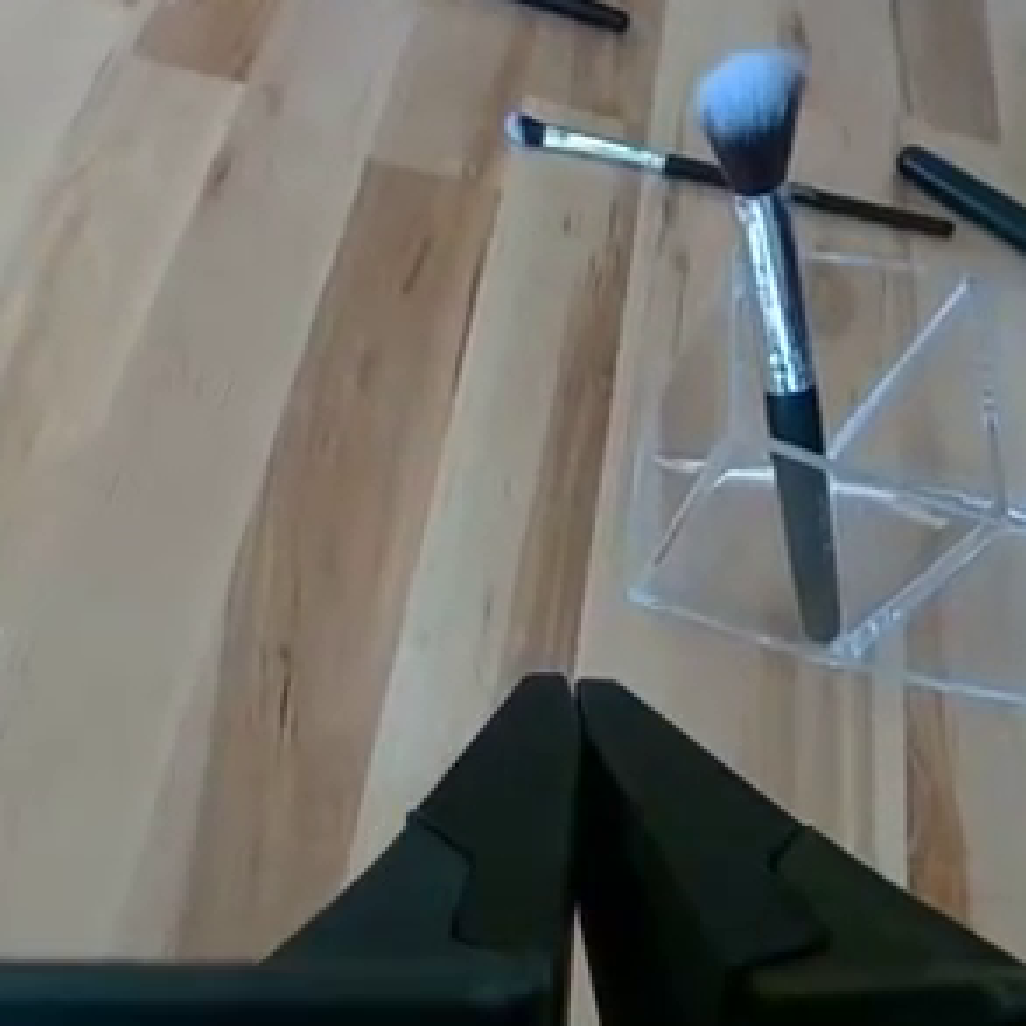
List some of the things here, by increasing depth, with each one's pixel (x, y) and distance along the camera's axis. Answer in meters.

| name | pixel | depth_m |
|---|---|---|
| black makeup brush | [747, 110] | 0.229 |
| black makeup brush | [530, 131] | 0.372 |

